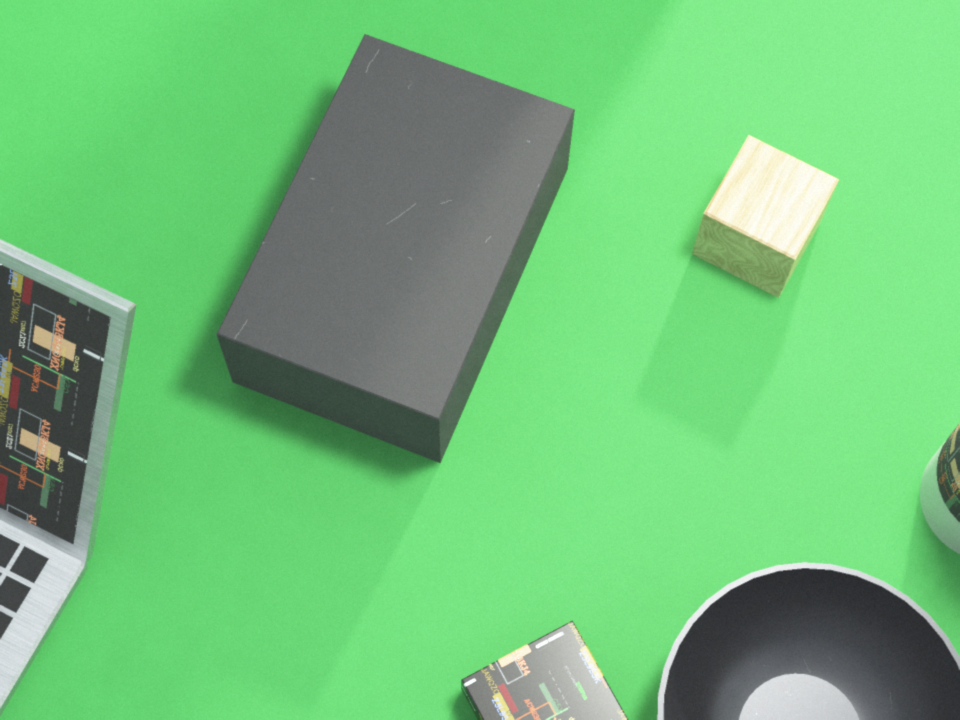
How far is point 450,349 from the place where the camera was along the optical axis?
99.9cm

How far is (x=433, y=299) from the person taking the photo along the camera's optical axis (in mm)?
1010

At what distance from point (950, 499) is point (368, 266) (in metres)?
0.349

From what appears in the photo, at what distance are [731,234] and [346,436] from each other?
0.255m

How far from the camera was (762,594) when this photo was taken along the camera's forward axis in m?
0.991

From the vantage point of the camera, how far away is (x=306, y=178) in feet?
3.399

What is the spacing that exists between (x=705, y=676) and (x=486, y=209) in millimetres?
289

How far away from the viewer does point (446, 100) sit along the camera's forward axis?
105.5cm

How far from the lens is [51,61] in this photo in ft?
3.776

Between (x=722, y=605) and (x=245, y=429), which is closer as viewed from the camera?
(x=722, y=605)

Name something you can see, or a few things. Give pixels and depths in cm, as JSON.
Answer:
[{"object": "cube", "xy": [763, 216], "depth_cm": 105.1}]

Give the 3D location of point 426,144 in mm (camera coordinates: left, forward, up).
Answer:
(31, 1045, 125)

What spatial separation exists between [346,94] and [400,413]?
19.6cm

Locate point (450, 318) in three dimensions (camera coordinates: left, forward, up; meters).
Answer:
(0.016, 1.006, 0.023)

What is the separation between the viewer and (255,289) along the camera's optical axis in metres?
1.011

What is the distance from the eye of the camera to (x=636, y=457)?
106.0cm

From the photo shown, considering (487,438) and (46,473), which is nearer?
(46,473)
